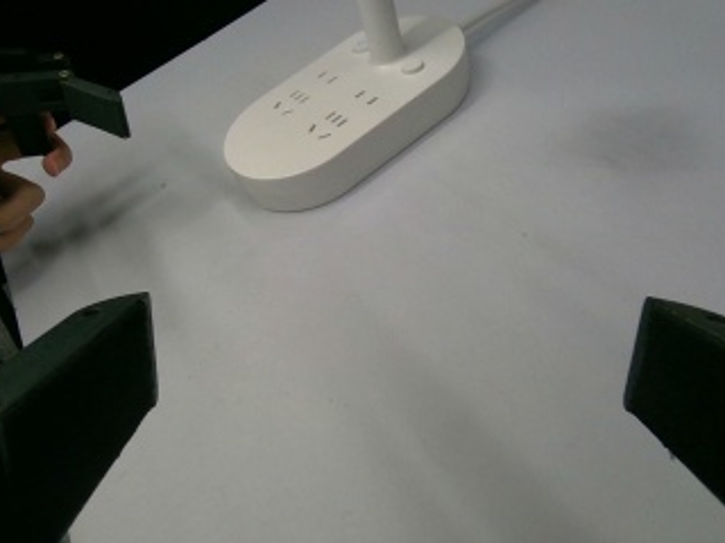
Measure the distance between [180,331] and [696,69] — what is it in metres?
0.336

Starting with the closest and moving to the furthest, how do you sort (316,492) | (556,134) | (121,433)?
(121,433) < (316,492) < (556,134)

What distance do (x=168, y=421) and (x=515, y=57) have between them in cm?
32.0

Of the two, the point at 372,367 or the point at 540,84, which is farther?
the point at 540,84

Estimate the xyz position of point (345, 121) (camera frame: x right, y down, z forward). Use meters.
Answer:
(-0.011, -0.092, 0.302)

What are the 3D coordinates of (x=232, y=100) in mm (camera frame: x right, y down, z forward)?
(-111, -146, 413)

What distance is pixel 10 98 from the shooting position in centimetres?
26.0

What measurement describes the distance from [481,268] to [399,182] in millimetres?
82

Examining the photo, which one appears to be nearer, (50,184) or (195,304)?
(195,304)

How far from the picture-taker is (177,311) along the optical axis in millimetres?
285

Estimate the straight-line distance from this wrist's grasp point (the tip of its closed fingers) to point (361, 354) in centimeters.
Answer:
13.0

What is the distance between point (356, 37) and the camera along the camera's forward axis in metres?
0.357

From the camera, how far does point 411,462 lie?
8.00 inches

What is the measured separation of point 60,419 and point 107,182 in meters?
0.375

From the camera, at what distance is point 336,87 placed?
1.070 ft

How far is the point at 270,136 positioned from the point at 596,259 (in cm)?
20.1

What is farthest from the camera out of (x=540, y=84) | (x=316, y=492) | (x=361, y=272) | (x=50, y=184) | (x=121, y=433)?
(x=50, y=184)

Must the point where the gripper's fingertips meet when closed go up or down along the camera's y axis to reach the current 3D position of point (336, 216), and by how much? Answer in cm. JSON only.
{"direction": "up", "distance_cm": 4.0}

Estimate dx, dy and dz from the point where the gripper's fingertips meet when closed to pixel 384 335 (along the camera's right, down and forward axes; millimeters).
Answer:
(7, 25, 129)

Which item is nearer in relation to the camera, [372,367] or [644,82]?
[372,367]

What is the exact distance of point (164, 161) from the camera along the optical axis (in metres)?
0.384

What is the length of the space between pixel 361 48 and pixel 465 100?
0.081m

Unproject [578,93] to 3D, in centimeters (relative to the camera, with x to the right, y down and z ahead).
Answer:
(13.3, -10.9, 30.8)

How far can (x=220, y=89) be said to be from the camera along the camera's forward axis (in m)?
0.428

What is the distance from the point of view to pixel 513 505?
185 mm

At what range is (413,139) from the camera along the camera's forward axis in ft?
1.034

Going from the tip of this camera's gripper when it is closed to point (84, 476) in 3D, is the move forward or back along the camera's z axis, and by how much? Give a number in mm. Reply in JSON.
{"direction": "back", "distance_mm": 43}
